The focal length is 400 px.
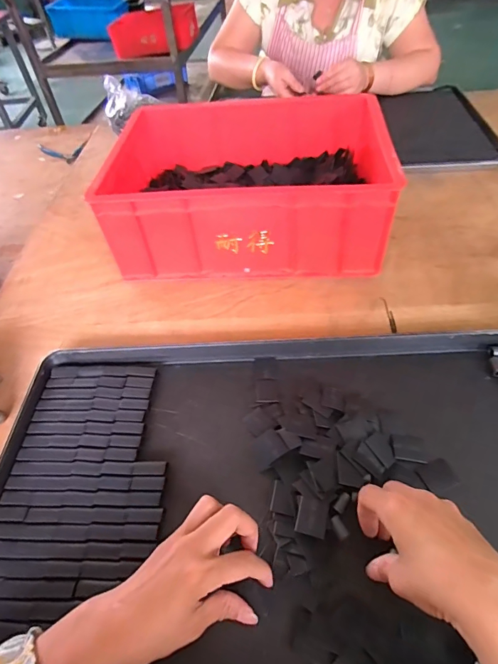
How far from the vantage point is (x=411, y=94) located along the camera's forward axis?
95.1cm

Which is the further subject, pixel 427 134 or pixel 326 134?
pixel 427 134

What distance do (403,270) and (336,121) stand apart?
0.294 metres

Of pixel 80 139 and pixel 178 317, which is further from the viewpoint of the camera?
pixel 80 139

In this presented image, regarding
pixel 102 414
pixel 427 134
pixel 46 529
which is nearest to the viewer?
pixel 46 529

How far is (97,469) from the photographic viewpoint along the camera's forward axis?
40.9 centimetres

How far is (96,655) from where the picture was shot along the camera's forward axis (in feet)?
0.888

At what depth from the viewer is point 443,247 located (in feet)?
2.022

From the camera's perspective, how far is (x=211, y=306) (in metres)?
0.579

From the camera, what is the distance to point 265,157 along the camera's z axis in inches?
28.99

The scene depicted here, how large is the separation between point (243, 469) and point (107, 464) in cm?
14.0

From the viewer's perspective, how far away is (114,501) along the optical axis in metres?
0.387

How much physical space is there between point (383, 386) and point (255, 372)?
5.96 inches

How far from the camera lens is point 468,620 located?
238mm

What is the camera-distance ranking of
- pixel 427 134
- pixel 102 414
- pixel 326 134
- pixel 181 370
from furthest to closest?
1. pixel 427 134
2. pixel 326 134
3. pixel 181 370
4. pixel 102 414

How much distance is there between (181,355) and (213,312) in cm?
9.7

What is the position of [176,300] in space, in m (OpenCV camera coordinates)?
(-0.106, -0.046, 0.589)

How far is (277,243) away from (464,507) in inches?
14.77

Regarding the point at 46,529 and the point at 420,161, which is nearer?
the point at 46,529

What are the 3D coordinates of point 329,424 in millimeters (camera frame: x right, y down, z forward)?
(84, 96, 419)

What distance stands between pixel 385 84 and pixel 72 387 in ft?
3.022

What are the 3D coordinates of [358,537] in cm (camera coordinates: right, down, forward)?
(9.7, 18.1, 35.6)

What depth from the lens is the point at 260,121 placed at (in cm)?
70.7
